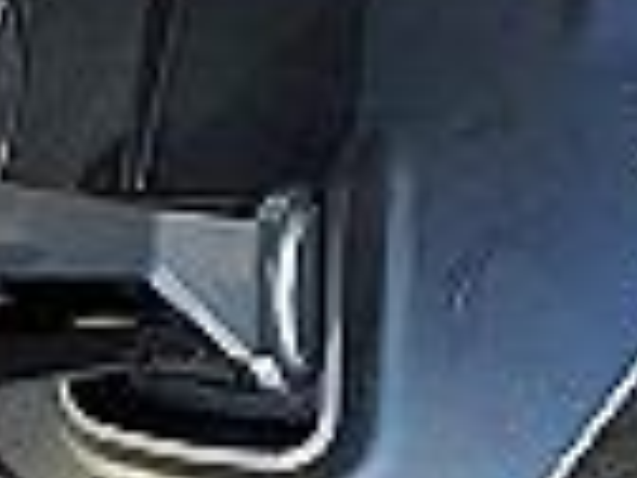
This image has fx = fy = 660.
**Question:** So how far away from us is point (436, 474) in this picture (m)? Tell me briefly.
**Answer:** Looking through the camera, point (436, 474) is about 0.391 meters away.

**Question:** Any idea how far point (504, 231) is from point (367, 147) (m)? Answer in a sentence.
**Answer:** Point (367, 147) lies at a distance from point (504, 231) of about 0.103 meters.

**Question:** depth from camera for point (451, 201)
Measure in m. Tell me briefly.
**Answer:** The image puts point (451, 201) at a depth of 0.419 meters.

